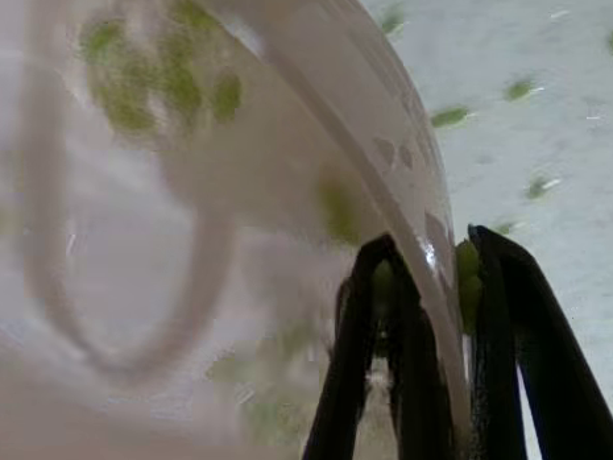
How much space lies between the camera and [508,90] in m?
0.29

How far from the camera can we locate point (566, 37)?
27.4cm

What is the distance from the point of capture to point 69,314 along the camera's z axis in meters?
0.20

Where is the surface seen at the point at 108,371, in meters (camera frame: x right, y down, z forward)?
(-0.046, 0.033, 0.199)

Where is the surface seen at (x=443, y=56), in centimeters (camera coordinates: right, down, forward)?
(4.6, -5.9, 29.1)

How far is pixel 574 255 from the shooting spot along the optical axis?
30.7 cm

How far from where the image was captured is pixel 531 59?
281 mm

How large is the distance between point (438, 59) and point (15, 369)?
170 mm

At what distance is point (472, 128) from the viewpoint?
300 mm

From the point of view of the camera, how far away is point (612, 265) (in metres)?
0.30

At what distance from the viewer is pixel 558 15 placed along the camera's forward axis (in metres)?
0.27

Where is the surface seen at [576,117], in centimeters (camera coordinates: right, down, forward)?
(9.1, -3.7, 28.4)

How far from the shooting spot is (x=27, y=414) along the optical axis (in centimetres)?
20.1

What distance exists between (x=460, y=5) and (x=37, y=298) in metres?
0.17

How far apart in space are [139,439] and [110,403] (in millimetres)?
11
